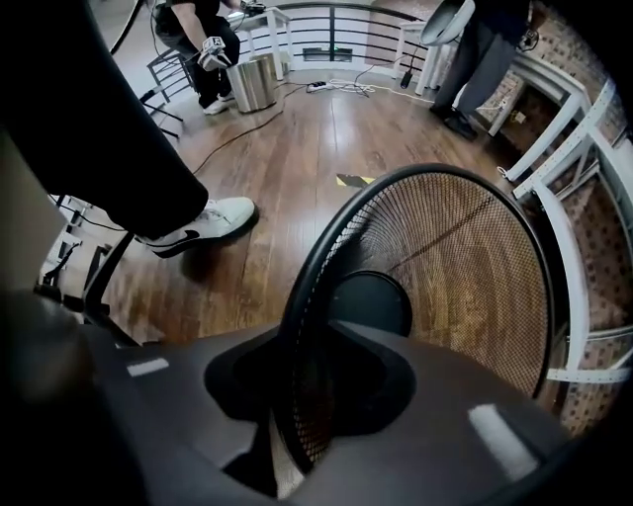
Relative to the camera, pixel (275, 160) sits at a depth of 44.1 centimetres.
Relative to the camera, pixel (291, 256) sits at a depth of 32.0 centimetres.
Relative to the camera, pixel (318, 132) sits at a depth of 49.3 centimetres.
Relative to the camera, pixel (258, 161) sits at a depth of 44.5 centimetres.
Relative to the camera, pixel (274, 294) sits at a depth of 29.3 centimetres.
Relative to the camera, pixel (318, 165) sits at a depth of 42.0 centimetres.
